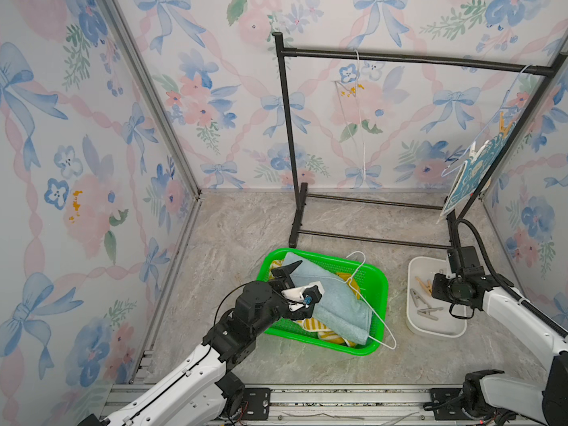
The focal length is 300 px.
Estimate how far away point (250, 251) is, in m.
1.054
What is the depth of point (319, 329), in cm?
83.9
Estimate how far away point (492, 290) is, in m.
0.596
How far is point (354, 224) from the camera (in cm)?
113.4
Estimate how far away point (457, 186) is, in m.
0.830
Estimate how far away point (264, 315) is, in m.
0.611
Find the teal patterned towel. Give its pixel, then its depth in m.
(472, 171), 0.840 m
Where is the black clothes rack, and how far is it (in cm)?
(454, 245), 105.5 cm
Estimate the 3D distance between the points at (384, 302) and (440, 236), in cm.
40.7
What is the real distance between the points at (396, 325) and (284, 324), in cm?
33.4
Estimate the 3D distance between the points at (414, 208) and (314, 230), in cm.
40.2
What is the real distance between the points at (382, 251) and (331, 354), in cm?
39.2
